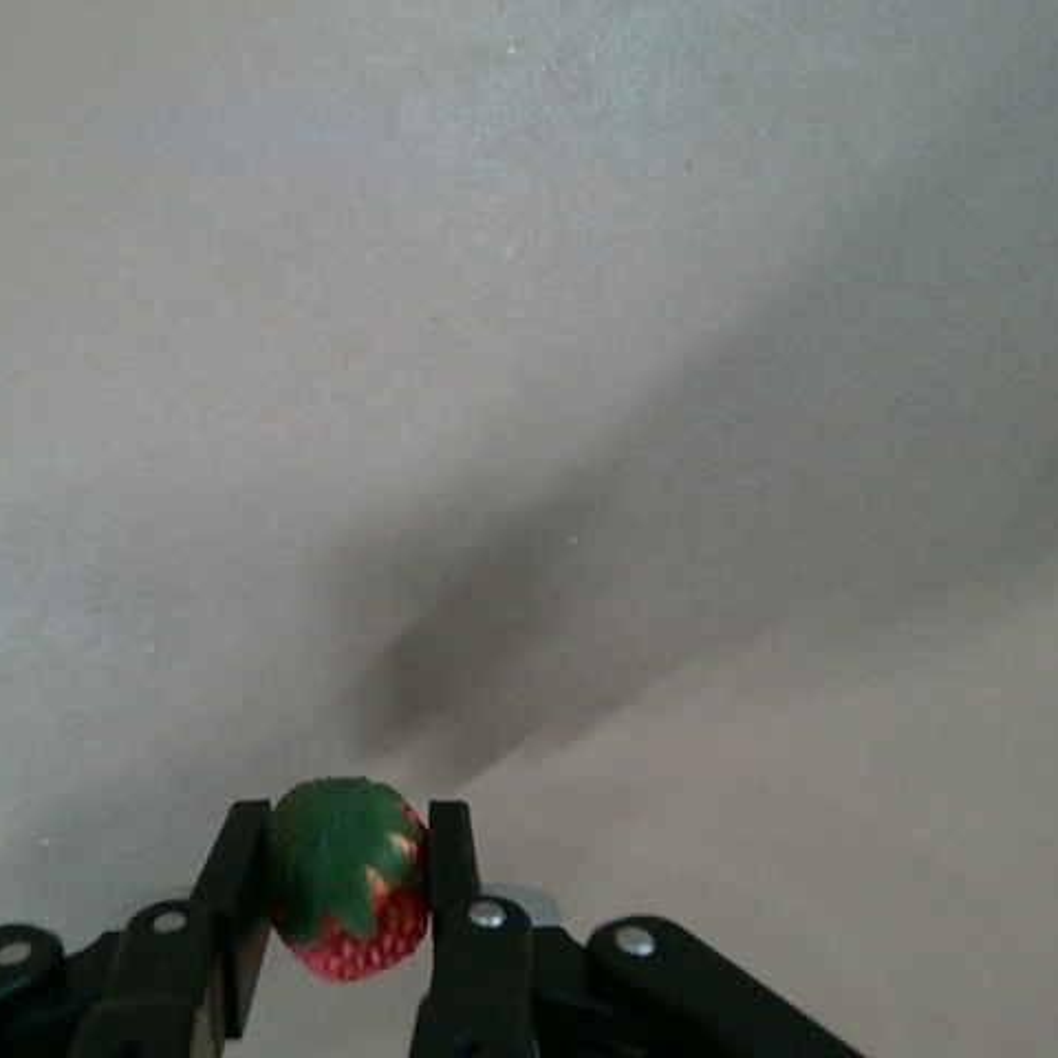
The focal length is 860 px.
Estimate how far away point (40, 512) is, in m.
0.18
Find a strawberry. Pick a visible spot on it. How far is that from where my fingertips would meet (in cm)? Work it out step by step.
Where the fingertips would meet: at (350, 843), depth ~ 16.4 cm
Strawberry: at (344, 860), depth ~ 13.3 cm
Ahead = object depth - fingertip depth = 13.3 - 16.4 = -3.1 cm
Right of the fingertips ~ 0.1 cm
Down from the fingertips ~ -0.8 cm
Straight-line distance = sqrt(ahead**2 + right**2 + down**2) = sqrt((-3.1)**2 + 0.1**2 + (-0.8)**2) = 3.2 cm
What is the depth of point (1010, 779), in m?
0.19
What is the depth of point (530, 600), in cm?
18.2
